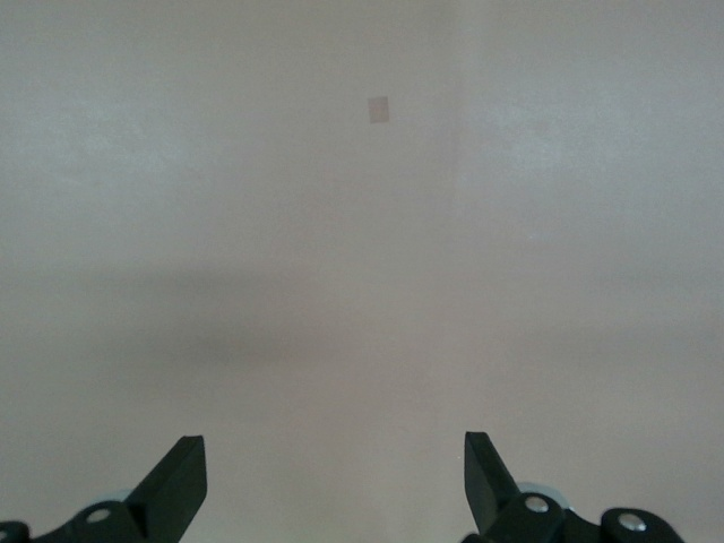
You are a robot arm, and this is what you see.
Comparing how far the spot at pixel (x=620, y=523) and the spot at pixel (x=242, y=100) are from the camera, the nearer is the spot at pixel (x=620, y=523).
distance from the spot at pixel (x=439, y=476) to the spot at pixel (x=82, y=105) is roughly 0.665 meters
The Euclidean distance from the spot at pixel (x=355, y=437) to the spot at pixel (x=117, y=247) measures 0.401 meters.
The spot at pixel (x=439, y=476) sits 0.614 meters from the camera.
